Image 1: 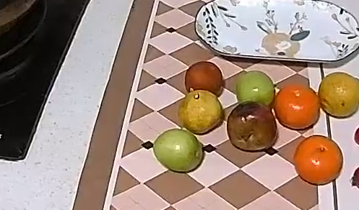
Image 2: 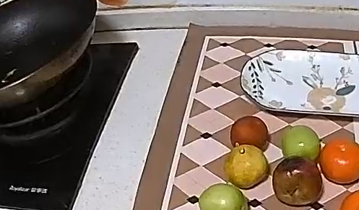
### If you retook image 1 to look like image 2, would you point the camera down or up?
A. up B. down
A

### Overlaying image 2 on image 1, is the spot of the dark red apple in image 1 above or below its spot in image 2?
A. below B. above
B

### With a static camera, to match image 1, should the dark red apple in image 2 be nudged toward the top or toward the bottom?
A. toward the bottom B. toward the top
B

